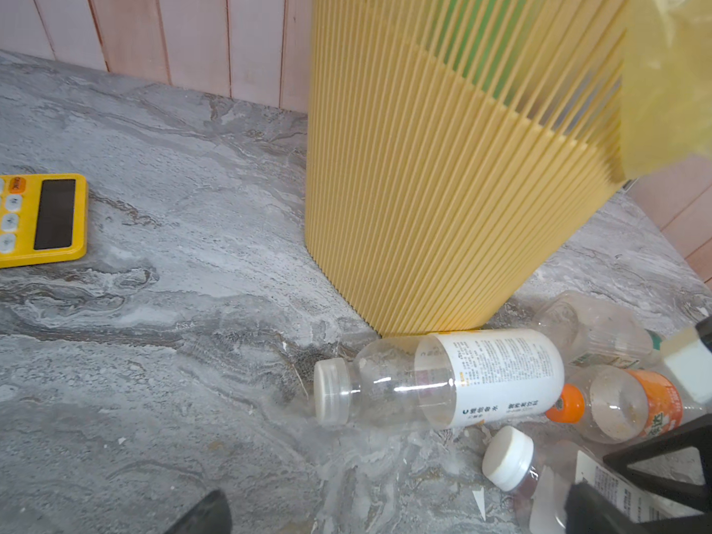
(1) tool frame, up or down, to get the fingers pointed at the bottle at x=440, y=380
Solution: down
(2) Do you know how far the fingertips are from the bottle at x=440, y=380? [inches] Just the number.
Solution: 5
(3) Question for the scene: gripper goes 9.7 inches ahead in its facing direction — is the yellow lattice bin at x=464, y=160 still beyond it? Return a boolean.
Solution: false
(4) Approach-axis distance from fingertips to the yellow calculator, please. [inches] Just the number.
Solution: 7
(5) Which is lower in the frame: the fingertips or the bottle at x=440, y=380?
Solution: the fingertips
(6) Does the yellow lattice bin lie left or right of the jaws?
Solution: right
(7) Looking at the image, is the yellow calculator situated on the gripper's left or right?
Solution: left
